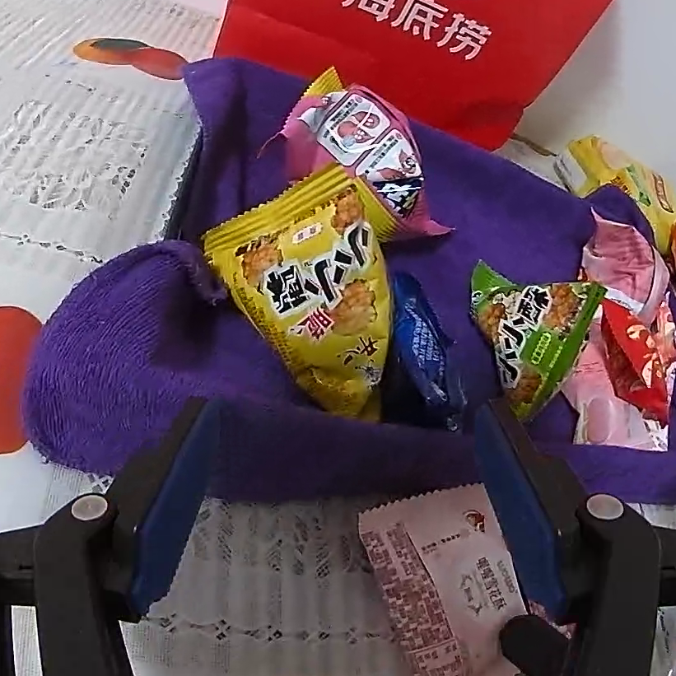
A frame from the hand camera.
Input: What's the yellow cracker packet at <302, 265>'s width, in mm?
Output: 47 millimetres
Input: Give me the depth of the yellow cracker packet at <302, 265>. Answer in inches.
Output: 6.2 inches
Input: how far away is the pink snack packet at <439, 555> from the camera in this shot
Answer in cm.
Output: 14.1 centimetres
